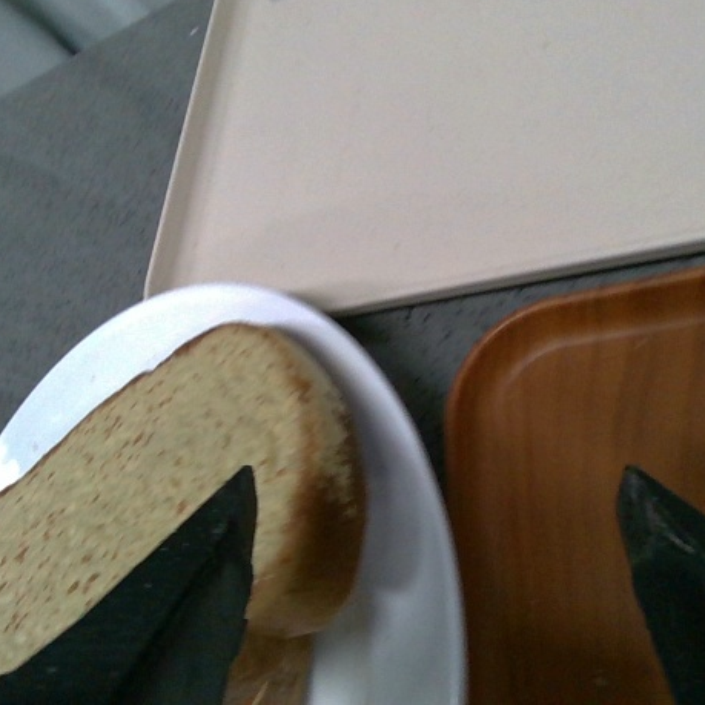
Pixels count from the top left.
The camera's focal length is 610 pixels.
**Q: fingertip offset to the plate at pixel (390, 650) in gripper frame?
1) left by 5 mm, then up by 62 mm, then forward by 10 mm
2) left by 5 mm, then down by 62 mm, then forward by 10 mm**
2

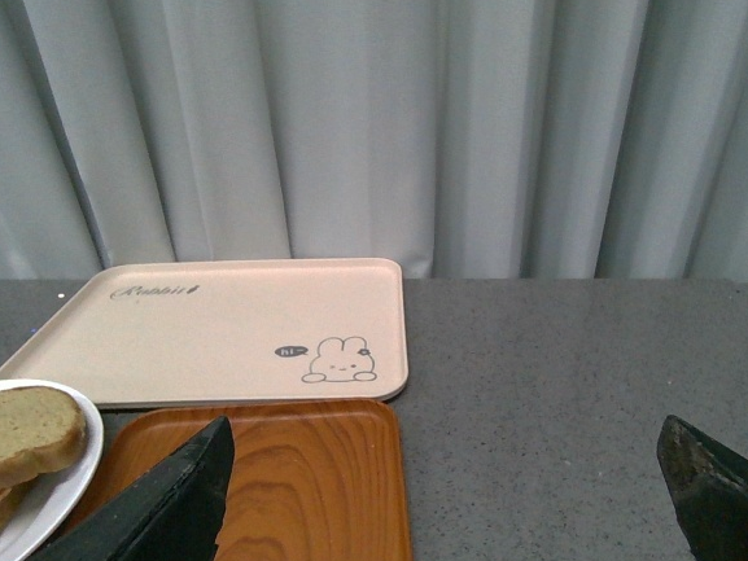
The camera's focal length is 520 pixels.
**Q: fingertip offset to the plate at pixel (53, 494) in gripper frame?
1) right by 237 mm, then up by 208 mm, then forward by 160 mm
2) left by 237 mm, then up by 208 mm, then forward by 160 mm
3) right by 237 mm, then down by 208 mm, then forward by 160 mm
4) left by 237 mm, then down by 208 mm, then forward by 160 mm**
4

